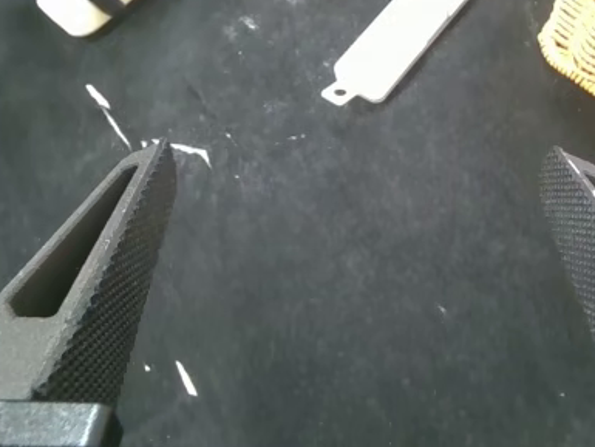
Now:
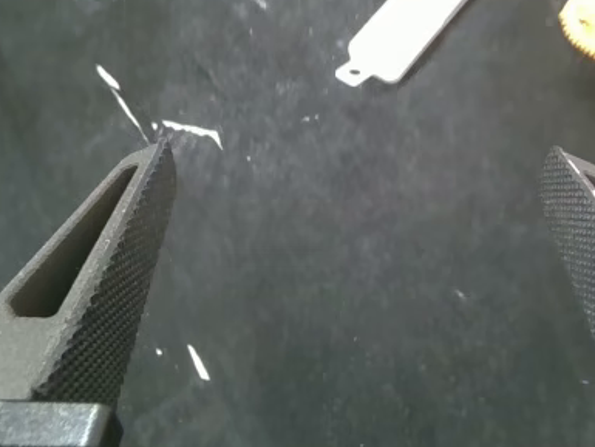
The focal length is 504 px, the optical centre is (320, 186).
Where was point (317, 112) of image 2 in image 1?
[304, 130]
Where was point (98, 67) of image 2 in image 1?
[88, 86]
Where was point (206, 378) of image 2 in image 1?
[194, 393]
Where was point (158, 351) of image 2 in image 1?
[146, 368]
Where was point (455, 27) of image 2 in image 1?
[437, 48]
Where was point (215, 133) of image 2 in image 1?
[204, 152]
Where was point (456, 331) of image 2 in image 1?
[438, 346]
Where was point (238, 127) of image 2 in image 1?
[227, 146]
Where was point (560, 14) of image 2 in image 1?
[538, 36]
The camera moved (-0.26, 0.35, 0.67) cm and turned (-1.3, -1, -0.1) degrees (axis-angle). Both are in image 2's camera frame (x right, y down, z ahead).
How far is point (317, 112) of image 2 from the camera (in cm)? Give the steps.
Same point in image 1: (304, 130)
Lens distortion: small
Without the rotation = (304, 130) rotated by (1.3, 1, 0.1) degrees = (313, 118)
Parallax in y = 118 − 112 = 6 px, too small to triangulate
Depth by eye ≈ 30.0 cm
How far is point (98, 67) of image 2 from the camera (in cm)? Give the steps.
Same point in image 1: (88, 86)
Lens distortion: small
Without the rotation = (88, 86) rotated by (1.3, 1, 0.1) degrees = (98, 74)
Parallax in y = 74 − 67 = 7 px, too small to triangulate
Depth by eye ≈ 35.7 cm
